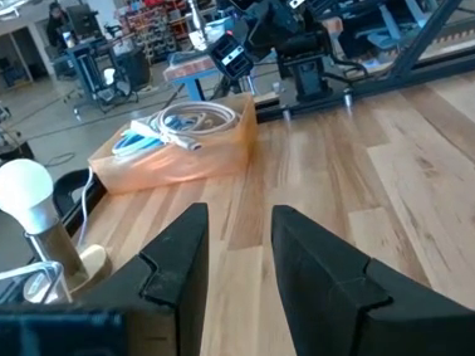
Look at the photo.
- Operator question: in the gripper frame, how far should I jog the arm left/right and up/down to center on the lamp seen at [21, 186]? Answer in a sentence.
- The in-plane displacement from the gripper axis to the lamp seen at [21, 186] amounts to 19.8 cm to the left and 10.9 cm down.
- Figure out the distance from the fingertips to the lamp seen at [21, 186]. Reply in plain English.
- Straight-line range from the fingertips to the lamp seen at [21, 186]: 35.8 cm.
